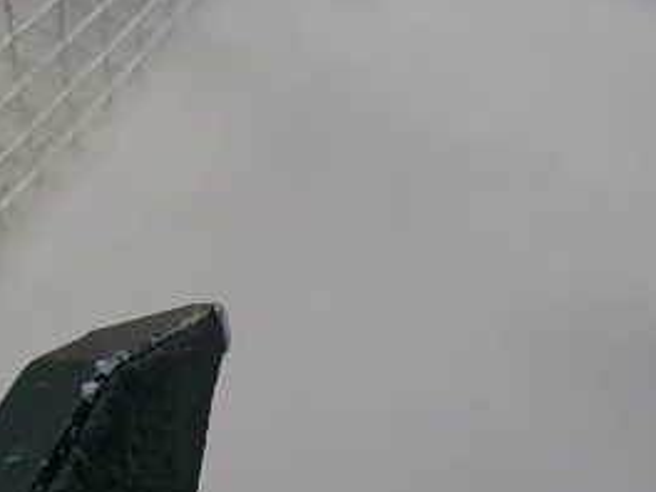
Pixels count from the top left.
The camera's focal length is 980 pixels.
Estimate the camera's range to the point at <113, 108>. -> 10.6 inches
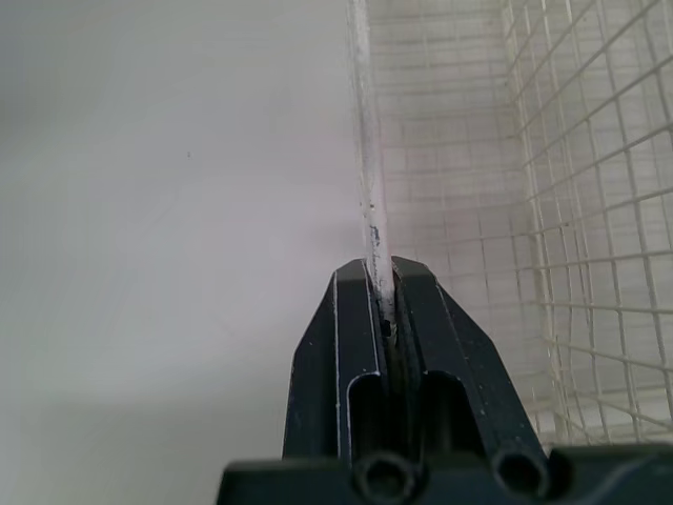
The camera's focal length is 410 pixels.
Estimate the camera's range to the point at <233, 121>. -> 7.4 inches
